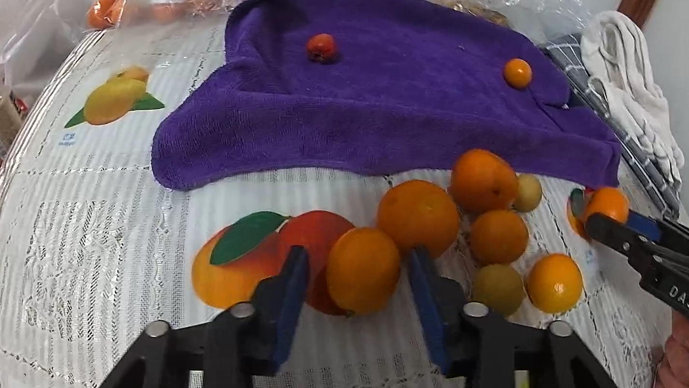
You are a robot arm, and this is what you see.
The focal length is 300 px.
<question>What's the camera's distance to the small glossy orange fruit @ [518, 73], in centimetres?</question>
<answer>Looks like 26.1 centimetres.</answer>
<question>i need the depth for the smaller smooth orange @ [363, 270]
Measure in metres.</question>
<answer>Maybe 0.107 metres.</answer>
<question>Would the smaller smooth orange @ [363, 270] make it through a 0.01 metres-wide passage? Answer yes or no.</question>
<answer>no</answer>
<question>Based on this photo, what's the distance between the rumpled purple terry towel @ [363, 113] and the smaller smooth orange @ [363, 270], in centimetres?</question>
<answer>Estimated: 7.6 centimetres.</answer>
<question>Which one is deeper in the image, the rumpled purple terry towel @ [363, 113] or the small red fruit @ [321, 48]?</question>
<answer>The small red fruit is more distant.</answer>
